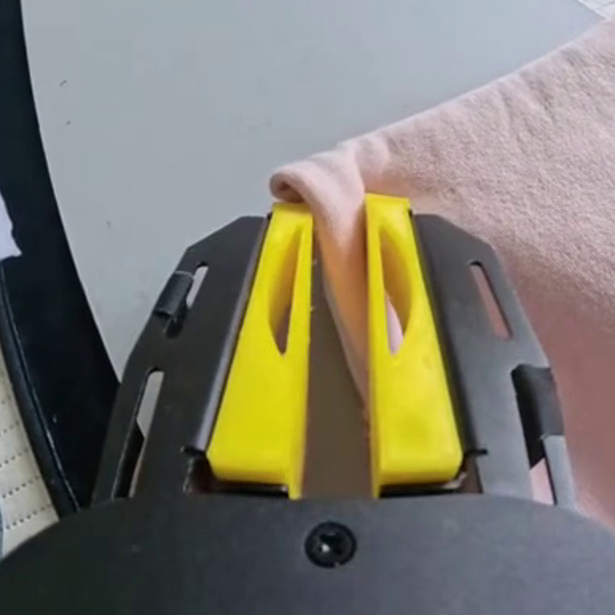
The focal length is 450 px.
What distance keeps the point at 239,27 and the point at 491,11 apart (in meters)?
0.261

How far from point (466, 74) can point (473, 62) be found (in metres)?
0.020

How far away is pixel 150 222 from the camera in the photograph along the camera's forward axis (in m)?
0.278

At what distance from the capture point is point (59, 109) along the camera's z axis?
1.069ft

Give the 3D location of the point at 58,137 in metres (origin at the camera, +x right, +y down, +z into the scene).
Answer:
(-0.205, -0.125, 0.313)

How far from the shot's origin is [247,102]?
0.317 metres

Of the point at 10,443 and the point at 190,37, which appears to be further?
the point at 190,37

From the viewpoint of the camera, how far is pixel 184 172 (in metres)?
0.293

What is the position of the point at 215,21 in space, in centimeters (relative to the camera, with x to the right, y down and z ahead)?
(-9.5, -26.8, 36.6)

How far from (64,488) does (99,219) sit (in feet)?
0.557

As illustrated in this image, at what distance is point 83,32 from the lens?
14.66 inches

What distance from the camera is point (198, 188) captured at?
0.941ft

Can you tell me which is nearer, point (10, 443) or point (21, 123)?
point (10, 443)

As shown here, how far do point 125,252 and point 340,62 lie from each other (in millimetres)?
230

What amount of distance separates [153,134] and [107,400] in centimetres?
19.1

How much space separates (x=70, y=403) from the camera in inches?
9.73

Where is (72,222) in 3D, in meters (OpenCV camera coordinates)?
(-0.161, -0.051, 0.280)

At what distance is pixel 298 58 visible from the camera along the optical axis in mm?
336

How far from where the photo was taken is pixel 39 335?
26.0 cm

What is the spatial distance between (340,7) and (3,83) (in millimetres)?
350
